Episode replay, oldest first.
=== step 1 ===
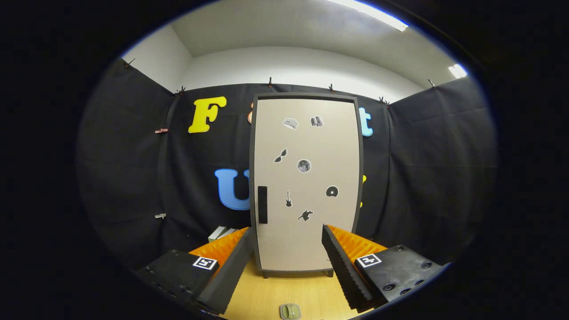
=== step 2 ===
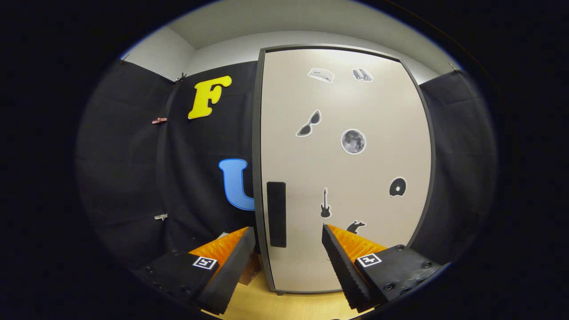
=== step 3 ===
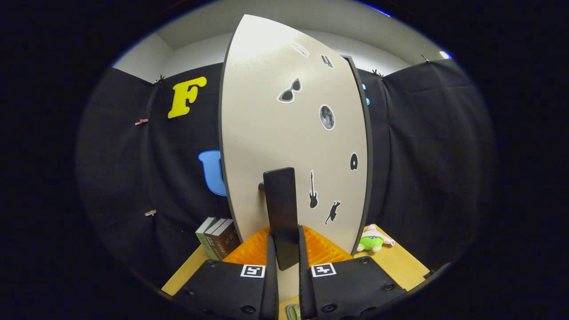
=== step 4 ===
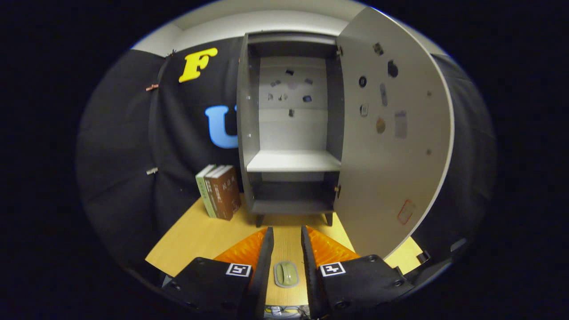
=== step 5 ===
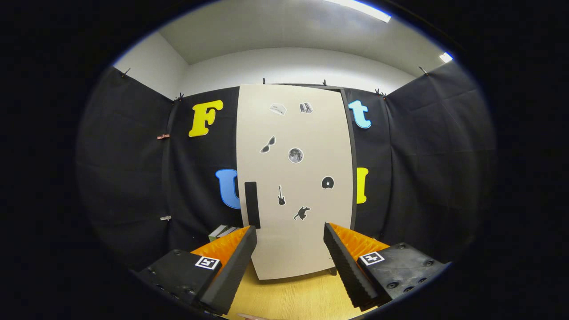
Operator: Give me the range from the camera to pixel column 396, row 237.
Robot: About 31.1 inches.
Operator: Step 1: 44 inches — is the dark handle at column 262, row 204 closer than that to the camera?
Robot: Yes.
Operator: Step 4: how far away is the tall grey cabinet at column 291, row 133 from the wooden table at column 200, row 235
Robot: approx 28.1 inches
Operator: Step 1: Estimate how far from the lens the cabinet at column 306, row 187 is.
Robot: That's 17.6 inches.
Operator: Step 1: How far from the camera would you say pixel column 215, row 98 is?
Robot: 32.7 inches or so.
